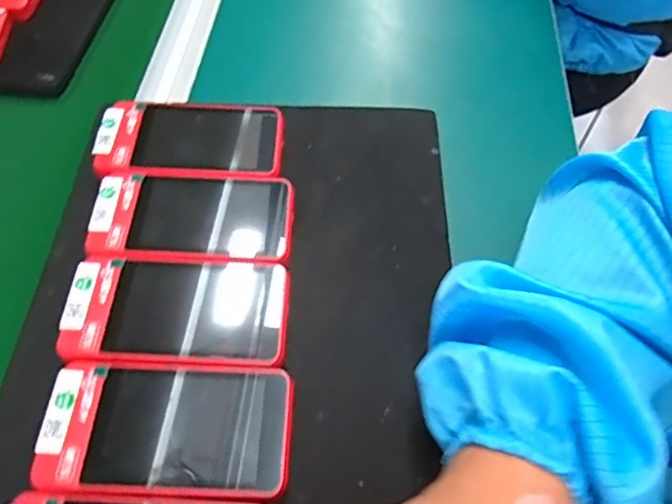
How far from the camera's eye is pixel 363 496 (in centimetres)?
27.1

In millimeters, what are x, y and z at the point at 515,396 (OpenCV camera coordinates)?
(69, 56, 212)

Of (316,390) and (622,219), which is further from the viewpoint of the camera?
(316,390)

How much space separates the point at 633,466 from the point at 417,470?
0.362ft

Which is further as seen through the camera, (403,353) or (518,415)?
(403,353)

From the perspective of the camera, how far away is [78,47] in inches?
17.97

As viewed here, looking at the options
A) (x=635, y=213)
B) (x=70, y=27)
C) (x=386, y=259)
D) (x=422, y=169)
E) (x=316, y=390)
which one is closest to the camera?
(x=635, y=213)

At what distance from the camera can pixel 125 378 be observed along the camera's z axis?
28.5 centimetres

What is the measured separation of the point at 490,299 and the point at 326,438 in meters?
0.115

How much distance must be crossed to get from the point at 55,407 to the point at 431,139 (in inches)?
11.40

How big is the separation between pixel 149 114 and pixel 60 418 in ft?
0.680

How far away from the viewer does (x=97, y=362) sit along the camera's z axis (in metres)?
0.284

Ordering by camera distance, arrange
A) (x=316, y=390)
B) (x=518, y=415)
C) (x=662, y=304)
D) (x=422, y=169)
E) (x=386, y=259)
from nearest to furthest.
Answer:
(x=518, y=415) < (x=662, y=304) < (x=316, y=390) < (x=386, y=259) < (x=422, y=169)

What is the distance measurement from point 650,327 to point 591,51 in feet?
2.055

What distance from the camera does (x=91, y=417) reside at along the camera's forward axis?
0.270 metres

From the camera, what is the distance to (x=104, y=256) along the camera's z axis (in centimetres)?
31.7

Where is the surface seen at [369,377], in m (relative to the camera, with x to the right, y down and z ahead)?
(0.018, 0.069, 0.303)

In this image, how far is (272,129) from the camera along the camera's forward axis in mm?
377

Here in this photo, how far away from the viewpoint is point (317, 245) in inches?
13.44

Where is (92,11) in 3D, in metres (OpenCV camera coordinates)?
(-0.213, -0.210, 0.482)

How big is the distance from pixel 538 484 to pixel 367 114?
28.5 centimetres

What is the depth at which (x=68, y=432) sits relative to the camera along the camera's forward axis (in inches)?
10.52

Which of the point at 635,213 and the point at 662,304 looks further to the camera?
the point at 635,213
